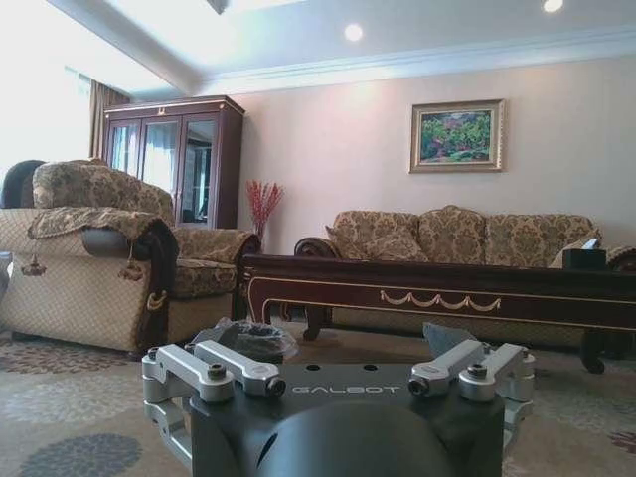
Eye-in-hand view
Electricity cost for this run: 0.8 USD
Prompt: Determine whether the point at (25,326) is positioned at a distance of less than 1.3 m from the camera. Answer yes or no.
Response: No

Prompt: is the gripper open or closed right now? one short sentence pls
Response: The gripper is open, with its two sides spread well apart.

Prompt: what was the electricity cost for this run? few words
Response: 0.8 USD

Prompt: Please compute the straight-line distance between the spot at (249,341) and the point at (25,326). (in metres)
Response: Looks like 1.42 m.

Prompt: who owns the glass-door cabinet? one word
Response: Unknown

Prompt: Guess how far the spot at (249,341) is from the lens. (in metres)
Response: Close to 1.10 m.

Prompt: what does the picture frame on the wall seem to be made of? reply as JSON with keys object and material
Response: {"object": "picture frame", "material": "wood, gold-toned finish"}

